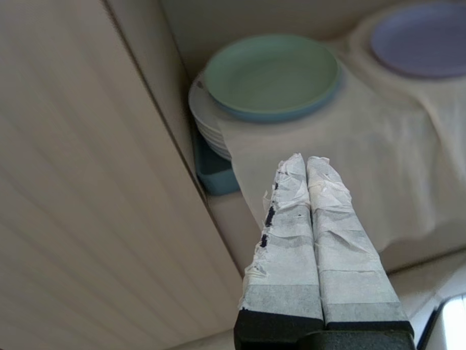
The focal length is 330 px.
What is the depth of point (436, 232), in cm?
65.5
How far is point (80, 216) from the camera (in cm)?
36.6
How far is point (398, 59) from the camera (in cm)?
50.7
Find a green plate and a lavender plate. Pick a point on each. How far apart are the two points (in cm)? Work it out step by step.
Green plate: pixel (273, 73), depth ≈ 51.5 cm
Lavender plate: pixel (441, 40), depth ≈ 52.3 cm
Gap in the image plane ≈ 27.2 cm
Depth gap = 52.3 - 51.5 = 0.8 cm
Total distance = √(gap in the image plane² + depth gap²) = √(27.2² + 0.8²) = 27.2 cm
